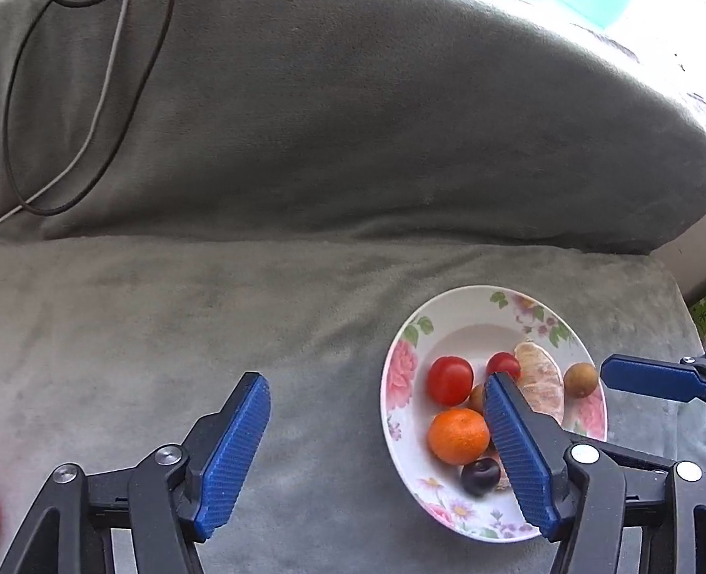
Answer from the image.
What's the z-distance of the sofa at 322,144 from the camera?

Roughly 9.6 in.

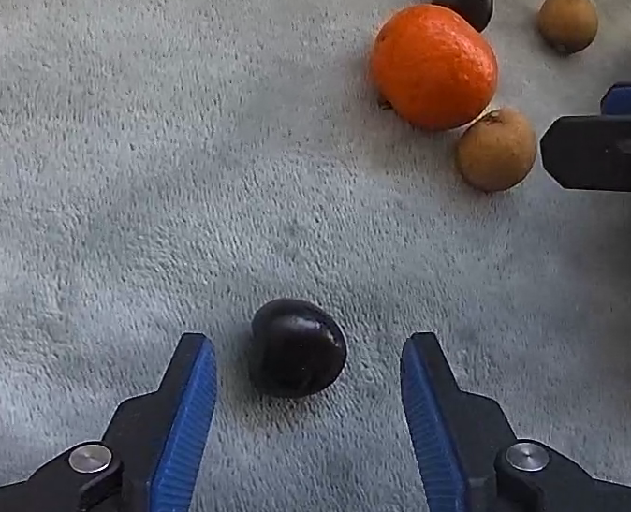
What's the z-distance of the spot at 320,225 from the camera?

Roughly 6.4 in.

